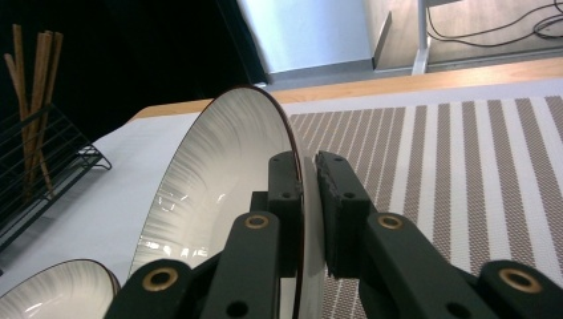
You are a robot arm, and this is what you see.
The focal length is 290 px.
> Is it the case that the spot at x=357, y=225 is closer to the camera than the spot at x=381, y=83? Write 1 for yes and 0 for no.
1
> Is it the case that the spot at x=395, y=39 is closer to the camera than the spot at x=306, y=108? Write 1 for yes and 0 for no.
0
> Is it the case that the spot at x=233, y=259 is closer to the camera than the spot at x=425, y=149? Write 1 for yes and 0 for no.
1
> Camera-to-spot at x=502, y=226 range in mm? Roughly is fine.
202 millimeters
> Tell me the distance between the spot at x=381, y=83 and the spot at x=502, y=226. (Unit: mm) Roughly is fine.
286 millimeters
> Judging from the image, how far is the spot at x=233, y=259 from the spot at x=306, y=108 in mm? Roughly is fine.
370 millimeters
